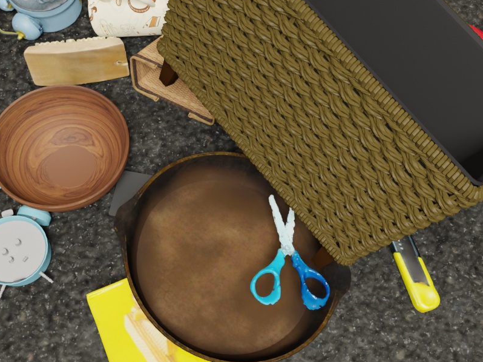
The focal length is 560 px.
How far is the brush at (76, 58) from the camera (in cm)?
67.6
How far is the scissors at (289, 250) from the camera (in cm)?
56.7
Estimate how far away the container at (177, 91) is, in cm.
66.8
